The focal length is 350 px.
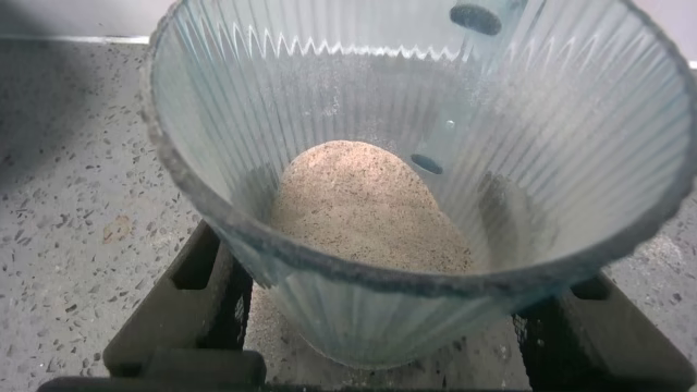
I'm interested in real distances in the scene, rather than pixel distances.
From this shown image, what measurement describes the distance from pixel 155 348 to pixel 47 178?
6.13 inches

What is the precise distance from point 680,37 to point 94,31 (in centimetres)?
36.3

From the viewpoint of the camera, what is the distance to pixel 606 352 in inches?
2.58

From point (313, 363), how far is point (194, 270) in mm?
66

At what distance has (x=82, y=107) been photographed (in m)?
0.20

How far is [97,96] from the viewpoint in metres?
0.20

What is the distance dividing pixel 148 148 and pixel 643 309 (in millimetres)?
234

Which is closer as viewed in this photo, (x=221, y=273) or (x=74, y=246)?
(x=221, y=273)

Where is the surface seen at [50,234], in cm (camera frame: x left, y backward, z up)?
(12.8, -15.2, -1.5)

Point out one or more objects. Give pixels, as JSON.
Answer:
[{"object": "cup", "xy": [545, 142]}]

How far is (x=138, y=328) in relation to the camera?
0.219 ft

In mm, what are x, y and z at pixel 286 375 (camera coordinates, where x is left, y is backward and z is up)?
(21, -124, -62)

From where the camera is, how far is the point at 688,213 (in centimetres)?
16.6

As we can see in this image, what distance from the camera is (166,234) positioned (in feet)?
0.50

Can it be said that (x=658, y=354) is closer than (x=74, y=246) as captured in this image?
Yes

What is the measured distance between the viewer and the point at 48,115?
19.1cm

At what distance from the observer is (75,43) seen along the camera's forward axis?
0.23m
